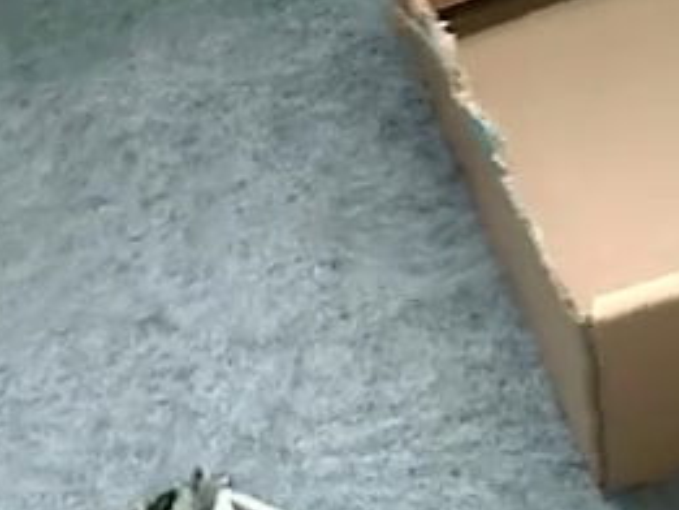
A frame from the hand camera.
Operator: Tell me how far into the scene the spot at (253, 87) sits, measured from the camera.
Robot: Around 0.299 m.
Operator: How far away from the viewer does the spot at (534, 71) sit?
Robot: The depth is 0.273 m.
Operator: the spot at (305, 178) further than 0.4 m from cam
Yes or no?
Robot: No.
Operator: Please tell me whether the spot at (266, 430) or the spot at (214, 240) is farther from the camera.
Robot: Farther: the spot at (214, 240)
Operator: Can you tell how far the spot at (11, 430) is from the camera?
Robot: Maybe 0.247 m.
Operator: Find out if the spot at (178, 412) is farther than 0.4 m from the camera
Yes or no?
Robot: No.
